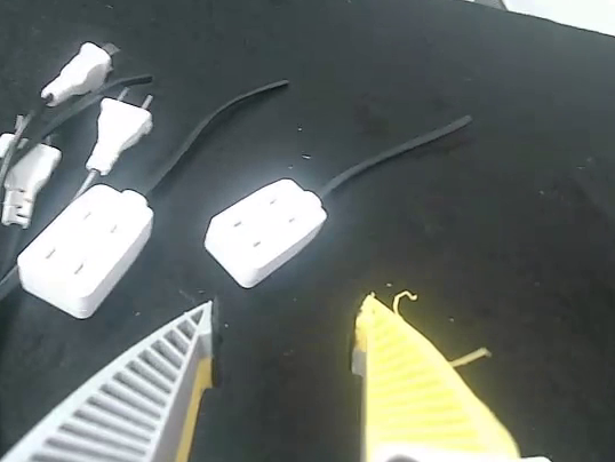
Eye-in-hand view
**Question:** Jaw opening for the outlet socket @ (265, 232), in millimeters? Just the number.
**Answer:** 32

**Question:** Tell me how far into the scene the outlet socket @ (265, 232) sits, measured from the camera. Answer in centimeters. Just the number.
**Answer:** 21.6

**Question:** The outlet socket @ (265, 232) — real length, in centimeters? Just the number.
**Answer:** 5.5

